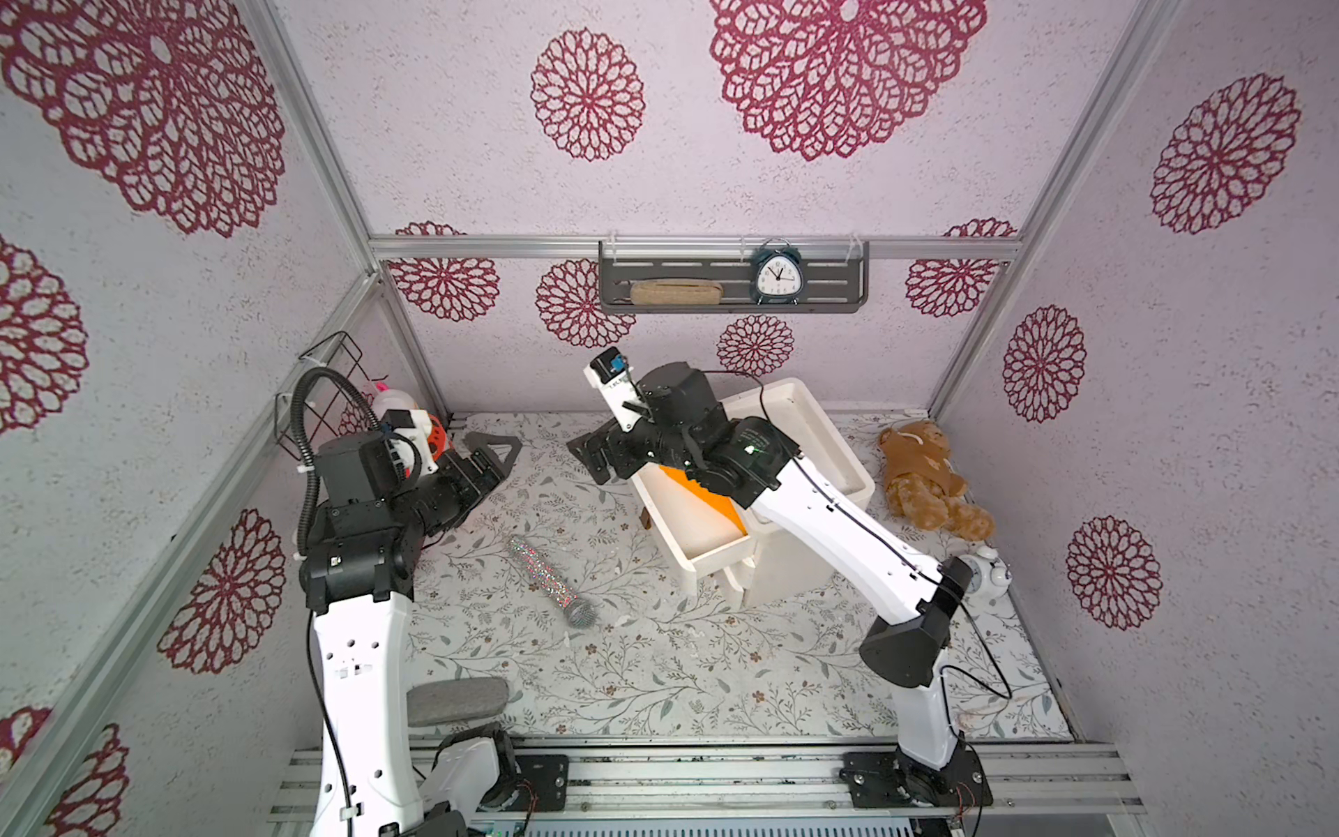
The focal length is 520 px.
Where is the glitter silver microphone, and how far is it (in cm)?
(581, 614), 87.5 cm
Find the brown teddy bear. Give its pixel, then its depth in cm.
(923, 489), 97.6 cm
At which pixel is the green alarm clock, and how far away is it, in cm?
(778, 270), 91.6 cm
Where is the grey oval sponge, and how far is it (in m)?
(455, 699), 0.791 m
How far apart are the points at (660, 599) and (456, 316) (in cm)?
70.9
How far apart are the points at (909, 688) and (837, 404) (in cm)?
83.9
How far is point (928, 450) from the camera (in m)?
1.06
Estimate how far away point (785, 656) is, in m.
0.88
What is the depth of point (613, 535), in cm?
103.2
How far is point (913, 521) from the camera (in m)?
0.95
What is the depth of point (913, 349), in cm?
115.0
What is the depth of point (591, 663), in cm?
86.8
